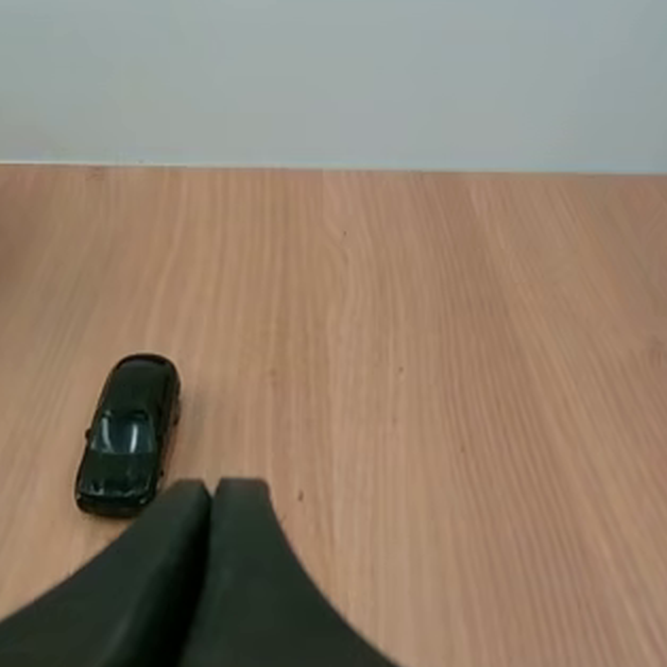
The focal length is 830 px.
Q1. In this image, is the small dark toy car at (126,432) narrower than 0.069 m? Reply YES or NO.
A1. YES.

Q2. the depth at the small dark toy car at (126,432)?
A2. 27.9 cm.

